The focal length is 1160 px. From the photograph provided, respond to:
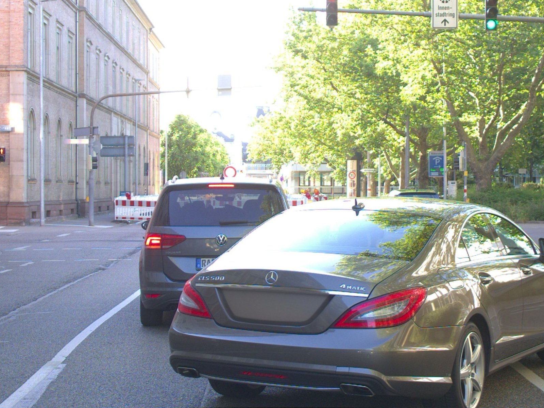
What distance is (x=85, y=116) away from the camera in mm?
56229

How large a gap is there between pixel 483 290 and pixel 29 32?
39.1 meters

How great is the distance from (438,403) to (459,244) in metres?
0.97

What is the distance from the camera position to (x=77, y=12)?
5412cm

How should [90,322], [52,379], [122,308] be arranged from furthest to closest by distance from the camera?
[122,308], [90,322], [52,379]

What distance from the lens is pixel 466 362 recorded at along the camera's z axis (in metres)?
7.28

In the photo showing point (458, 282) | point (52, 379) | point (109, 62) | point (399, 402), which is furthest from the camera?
point (109, 62)

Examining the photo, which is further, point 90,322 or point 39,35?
point 39,35

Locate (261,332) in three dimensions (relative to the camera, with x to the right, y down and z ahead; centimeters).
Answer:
(-6, 77, 700)

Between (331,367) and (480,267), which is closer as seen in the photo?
(331,367)

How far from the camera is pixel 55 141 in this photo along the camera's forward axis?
4973 centimetres

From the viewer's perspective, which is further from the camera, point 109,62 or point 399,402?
point 109,62

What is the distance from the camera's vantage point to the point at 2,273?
828 inches

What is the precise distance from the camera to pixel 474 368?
24.1ft

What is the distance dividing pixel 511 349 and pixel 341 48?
6343 centimetres

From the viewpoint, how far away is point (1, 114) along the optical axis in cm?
4435

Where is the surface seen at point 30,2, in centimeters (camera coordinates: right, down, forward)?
(-918, -758, 4419)

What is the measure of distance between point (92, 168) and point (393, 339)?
5095cm

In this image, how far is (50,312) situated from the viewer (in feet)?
46.8

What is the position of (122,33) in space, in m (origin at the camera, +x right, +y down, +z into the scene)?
(-8.64, -9.81, 67.33)

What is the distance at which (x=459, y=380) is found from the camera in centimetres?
715

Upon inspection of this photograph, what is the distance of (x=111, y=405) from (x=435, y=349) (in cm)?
254

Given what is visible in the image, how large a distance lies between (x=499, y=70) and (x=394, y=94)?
18090mm
